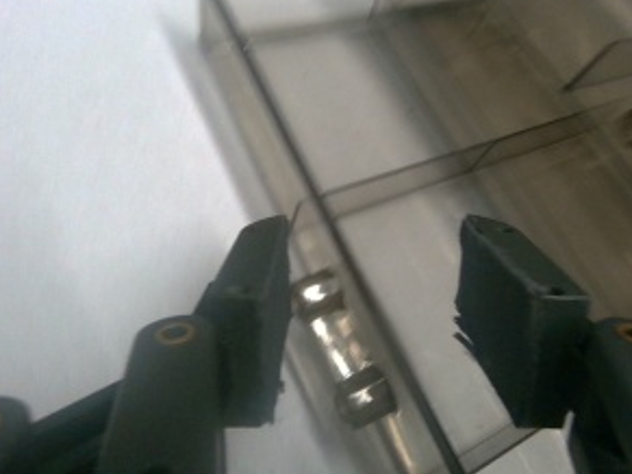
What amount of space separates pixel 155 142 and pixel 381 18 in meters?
0.105

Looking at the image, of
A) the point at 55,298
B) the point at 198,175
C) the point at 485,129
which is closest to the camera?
the point at 55,298

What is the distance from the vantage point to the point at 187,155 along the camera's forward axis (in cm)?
14.1

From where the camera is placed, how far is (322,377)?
0.397 feet

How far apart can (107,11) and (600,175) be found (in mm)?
165

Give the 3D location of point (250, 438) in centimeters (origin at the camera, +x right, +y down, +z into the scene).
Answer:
(-1.5, 4.7, 11.2)

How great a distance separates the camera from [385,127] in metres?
0.162

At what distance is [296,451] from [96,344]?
53 mm

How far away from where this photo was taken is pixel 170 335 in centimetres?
6.7

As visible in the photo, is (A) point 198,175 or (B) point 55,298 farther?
(A) point 198,175

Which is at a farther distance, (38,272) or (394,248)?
(394,248)

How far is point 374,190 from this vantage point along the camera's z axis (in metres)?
0.149

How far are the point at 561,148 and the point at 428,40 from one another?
6.6cm

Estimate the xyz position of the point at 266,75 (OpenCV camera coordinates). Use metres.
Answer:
(-0.017, -0.055, 0.161)

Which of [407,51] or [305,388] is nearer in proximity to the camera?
[305,388]

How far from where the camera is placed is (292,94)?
0.160 metres

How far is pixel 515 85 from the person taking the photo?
146 mm

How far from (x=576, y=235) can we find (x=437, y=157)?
51mm

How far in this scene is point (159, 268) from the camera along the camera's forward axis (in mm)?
125

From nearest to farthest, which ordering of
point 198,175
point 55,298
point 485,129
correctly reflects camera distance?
1. point 55,298
2. point 198,175
3. point 485,129

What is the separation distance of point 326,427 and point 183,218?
0.219 feet

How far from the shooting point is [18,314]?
0.113m

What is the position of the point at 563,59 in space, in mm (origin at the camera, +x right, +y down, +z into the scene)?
(70, -50, 130)
